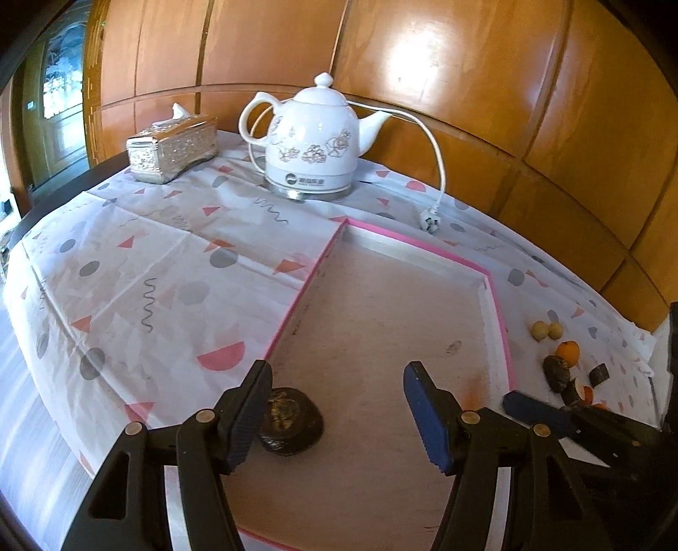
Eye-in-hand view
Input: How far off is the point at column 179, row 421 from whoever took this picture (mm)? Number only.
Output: 133
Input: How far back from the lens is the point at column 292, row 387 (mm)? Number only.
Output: 169
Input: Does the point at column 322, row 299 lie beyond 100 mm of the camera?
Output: yes
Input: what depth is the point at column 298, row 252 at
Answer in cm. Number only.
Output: 27.3
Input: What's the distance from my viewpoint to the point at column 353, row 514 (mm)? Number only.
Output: 115
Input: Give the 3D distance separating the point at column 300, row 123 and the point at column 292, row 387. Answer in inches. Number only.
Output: 12.6
